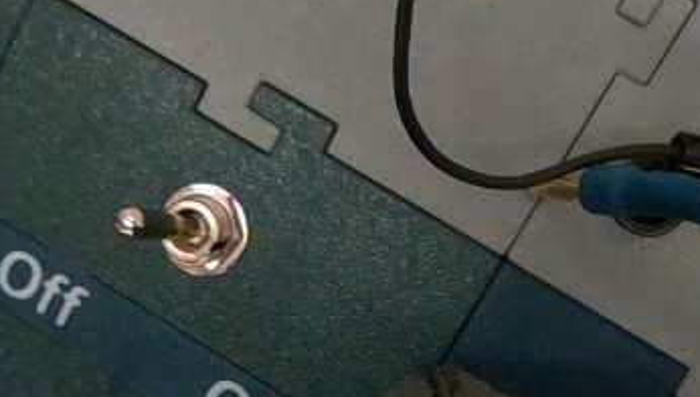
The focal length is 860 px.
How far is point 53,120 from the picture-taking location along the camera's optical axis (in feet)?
0.540

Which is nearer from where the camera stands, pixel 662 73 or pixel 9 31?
pixel 662 73

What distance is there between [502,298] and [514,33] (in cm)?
4.6

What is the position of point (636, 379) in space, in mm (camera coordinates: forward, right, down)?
(146, 50, 32)

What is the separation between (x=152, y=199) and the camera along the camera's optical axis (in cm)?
16.1

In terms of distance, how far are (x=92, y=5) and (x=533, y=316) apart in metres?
0.099

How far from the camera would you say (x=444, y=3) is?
0.152 meters

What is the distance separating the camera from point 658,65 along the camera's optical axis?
0.476ft

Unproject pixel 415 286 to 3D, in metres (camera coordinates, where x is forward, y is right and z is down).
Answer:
(0.153, 0.012, 0.016)

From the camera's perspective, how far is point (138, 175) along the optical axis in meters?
0.162

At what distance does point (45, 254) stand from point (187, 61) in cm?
4.6

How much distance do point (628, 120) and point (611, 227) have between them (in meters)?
0.018

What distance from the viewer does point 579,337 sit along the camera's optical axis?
5.83 inches

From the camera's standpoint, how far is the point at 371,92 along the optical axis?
154mm

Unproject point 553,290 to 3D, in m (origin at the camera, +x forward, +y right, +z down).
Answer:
(0.149, 0.036, 0.016)

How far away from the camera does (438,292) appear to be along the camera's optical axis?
15.2 centimetres

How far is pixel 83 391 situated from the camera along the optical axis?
165mm

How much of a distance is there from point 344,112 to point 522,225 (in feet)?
0.123
